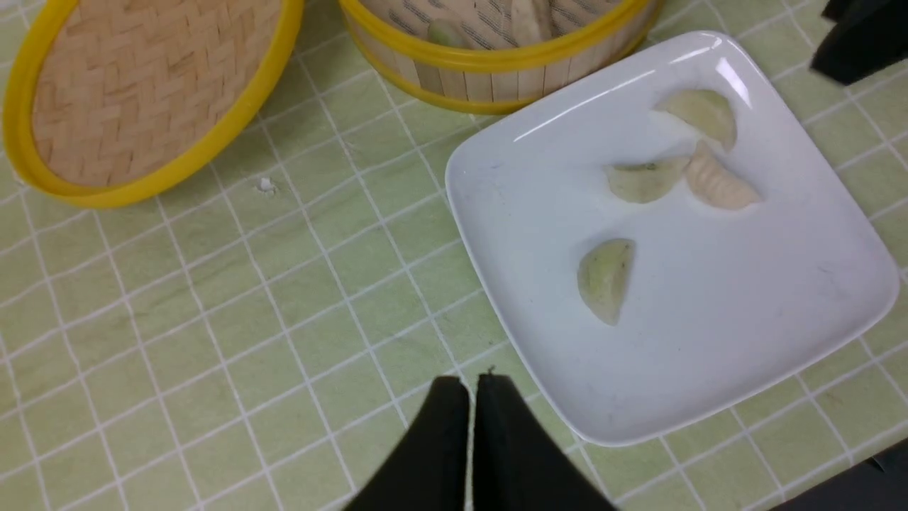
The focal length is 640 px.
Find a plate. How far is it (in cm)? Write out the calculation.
Pixel: (764, 281)
Endpoints: (503, 324), (821, 154)
Size in pixels = √((821 - 503)² + (324 - 154)²) = 361 px
True size ≈ 23.8 cm
Depth = focal length × true size / size in pixels = 640 × 23.8 / 361 = 42.2 cm
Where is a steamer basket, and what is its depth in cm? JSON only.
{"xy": [484, 80], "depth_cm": 43.0}
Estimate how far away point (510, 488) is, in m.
0.079
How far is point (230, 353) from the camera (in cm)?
44.7
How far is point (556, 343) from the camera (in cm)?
42.2
